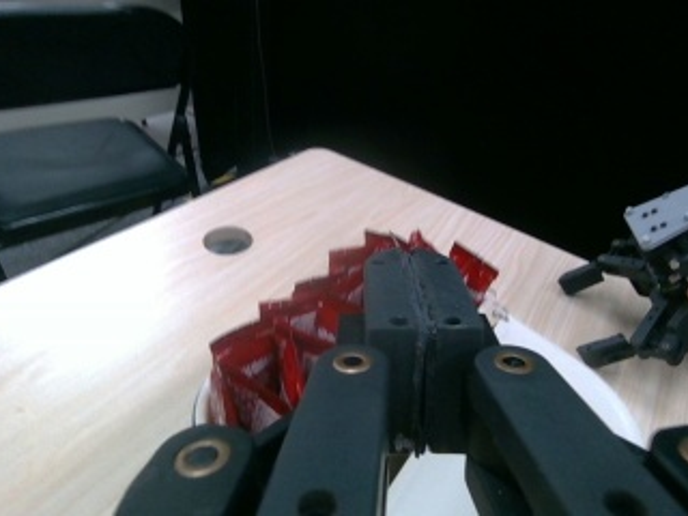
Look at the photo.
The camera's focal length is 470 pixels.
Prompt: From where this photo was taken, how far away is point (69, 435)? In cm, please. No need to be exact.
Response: Around 30 centimetres

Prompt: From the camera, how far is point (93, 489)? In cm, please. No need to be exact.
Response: Around 28 centimetres

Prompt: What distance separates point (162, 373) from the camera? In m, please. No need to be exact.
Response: Around 0.35 metres

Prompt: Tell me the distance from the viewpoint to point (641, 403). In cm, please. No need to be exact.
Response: Around 37 centimetres

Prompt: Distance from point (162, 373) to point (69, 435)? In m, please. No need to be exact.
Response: Around 0.07 metres

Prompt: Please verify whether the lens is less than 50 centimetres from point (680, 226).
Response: Yes

